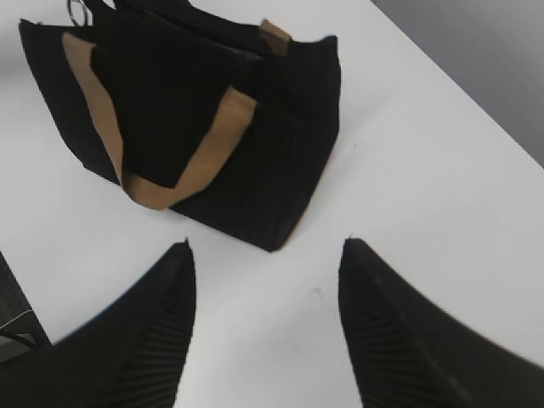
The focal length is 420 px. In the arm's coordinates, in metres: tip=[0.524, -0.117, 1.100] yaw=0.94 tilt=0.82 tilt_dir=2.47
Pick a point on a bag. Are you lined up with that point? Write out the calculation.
Bag: at (281, 145)
Spot straight below the gripper: (250, 335)
Offset right in the picture: about 0.023 m
Offset up in the picture: about 0.140 m
Picture right, in the arm's axes = (cos(yaw), sin(yaw)) = (cos(0.94), sin(0.94)) = (0.590, 0.808)
Picture up, in the arm's axes = (-sin(yaw), cos(yaw)) = (-0.808, 0.590)
Move = offset right * picture right + offset up * picture up = 0.023 * (0.590, 0.808) + 0.140 * (-0.808, 0.590) = (-0.100, 0.101) m
Goal = tip + move = (0.524, -0.117) + (-0.100, 0.101) = (0.424, -0.016) m
Distance to move = sqrt((-0.100)^2 + 0.101^2) = 0.142 m
Lined up (within 0.02 m)? 0.142 >= 0.02, so no
